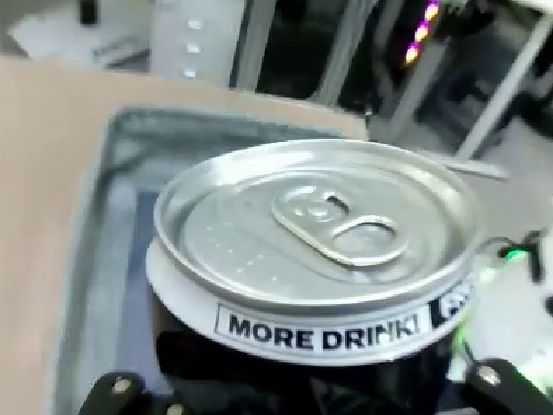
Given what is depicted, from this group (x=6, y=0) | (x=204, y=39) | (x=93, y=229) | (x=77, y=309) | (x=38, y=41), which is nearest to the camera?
(x=77, y=309)

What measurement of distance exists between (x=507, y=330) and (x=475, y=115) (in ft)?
5.68

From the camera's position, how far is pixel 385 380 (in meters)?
0.09

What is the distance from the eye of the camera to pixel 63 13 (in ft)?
6.02

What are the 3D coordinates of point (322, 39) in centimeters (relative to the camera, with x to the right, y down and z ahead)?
(18.7, -66.7, 195.2)

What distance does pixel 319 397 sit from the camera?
86 millimetres

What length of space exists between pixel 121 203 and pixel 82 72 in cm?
20.2

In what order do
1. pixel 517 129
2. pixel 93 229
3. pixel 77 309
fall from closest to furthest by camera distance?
pixel 77 309 < pixel 93 229 < pixel 517 129

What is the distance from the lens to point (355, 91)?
1.73 metres

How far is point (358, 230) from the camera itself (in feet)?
0.34

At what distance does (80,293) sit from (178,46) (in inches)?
53.58

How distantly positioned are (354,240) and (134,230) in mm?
339

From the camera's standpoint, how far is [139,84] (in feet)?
1.75

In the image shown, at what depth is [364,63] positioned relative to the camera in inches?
69.23

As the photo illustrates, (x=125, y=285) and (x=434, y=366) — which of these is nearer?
(x=434, y=366)

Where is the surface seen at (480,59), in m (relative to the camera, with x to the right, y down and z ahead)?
(0.813, -0.579, 1.848)

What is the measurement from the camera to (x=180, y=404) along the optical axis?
10.2cm

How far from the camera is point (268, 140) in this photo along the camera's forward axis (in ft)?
1.43

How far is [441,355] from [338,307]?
0.083 ft

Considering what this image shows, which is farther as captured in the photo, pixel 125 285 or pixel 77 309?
pixel 125 285

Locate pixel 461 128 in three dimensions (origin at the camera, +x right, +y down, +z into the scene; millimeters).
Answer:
(769, -325, 2006)

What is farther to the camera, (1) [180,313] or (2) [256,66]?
(2) [256,66]
